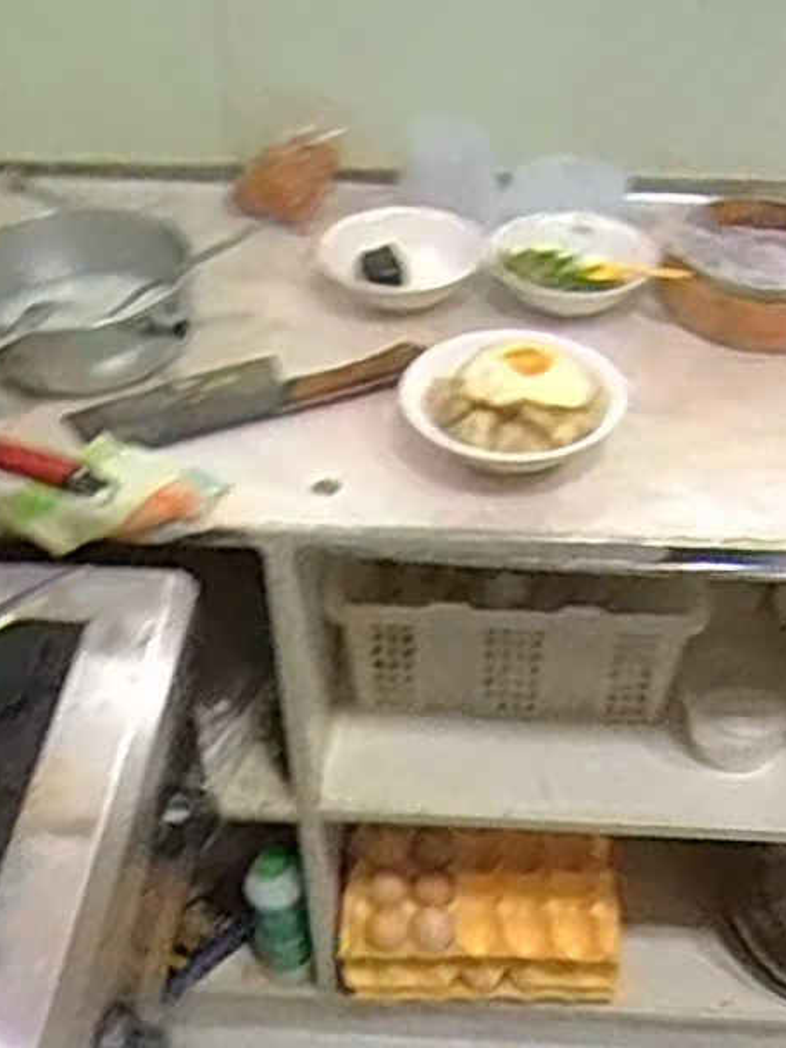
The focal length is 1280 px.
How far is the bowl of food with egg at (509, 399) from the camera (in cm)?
96.9
